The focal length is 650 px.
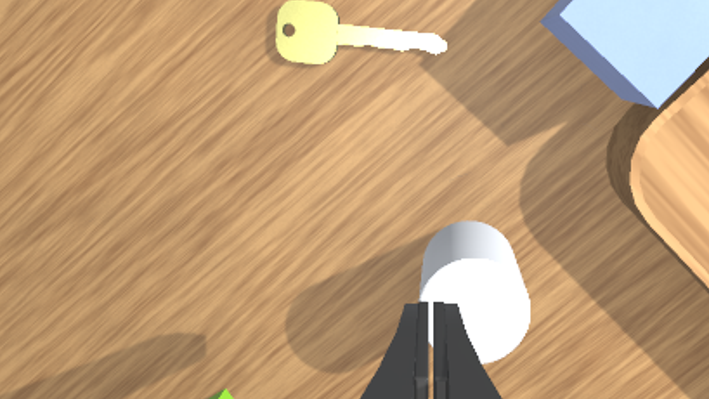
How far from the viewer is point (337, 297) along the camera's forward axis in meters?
0.220

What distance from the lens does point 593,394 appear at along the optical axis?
0.707 feet

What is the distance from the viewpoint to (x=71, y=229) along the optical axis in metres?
0.227

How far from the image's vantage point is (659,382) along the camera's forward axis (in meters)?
0.212

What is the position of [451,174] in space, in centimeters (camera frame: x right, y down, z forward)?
(3.1, -0.8, 20.6)

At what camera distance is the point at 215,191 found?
21.8 centimetres

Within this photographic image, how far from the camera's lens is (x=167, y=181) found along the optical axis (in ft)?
0.719

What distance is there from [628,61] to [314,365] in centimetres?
14.0

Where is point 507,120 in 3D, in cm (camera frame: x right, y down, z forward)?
(4.8, -2.5, 20.0)

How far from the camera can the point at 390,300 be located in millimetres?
218

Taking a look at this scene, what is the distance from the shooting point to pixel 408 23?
198mm
